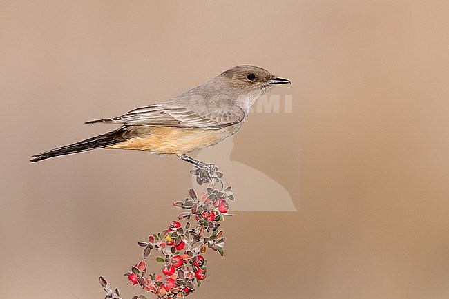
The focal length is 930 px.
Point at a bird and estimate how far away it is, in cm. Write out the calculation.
Location: (183, 119)
Endpoints: (30, 160), (289, 81)
Span in pixels = sqrt((289 - 30)^2 + (160 - 81)^2) = 271 px
Real span ≈ 17.2 cm
Distance from the camera = focal length * real span / span in pixels = 930 * 17.2 / 271 = 59.0 cm
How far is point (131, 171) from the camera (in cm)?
79.9
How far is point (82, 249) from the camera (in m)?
0.81
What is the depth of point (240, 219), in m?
0.81
